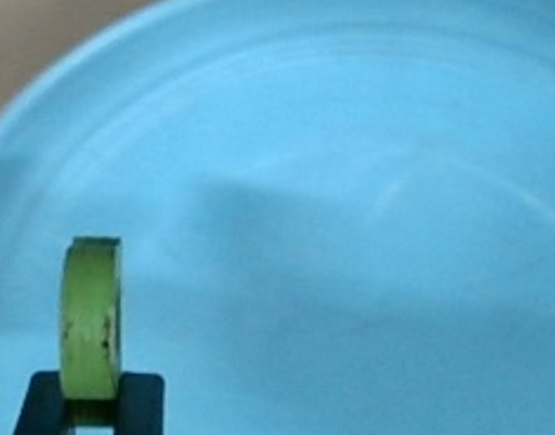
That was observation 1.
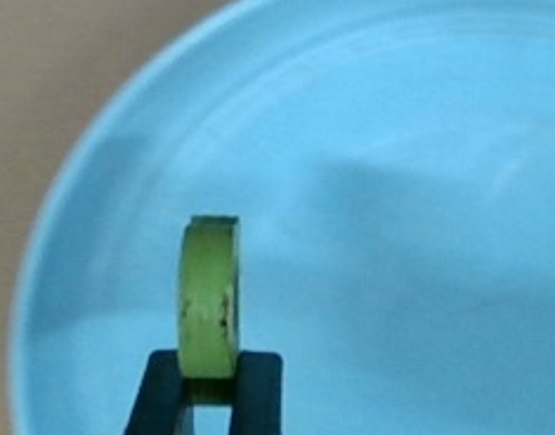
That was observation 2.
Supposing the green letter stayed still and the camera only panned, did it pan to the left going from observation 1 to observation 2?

Yes.

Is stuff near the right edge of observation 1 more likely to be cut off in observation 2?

Yes.

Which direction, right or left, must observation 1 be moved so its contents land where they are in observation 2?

Right.

